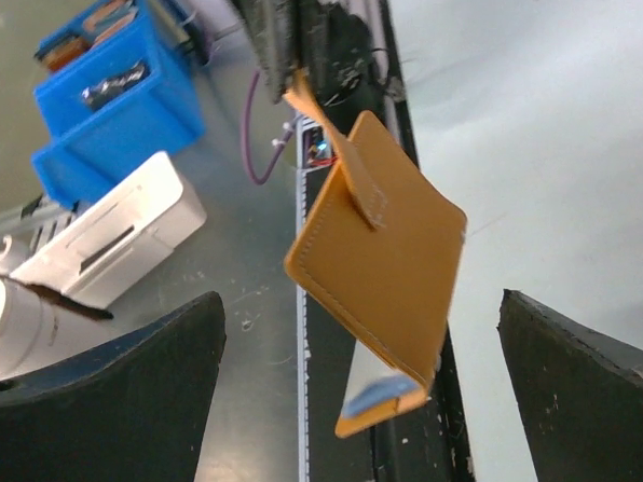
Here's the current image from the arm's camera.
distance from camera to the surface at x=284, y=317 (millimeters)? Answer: About 479 millimeters from the camera.
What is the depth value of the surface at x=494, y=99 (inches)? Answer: 19.4 inches.
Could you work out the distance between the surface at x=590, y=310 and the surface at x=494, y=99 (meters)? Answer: Best guess: 0.254 meters.
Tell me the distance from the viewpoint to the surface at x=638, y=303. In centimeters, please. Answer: That's 34.1 centimeters.
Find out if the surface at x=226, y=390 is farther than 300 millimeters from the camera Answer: Yes
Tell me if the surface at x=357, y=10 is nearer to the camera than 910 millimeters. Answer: Yes
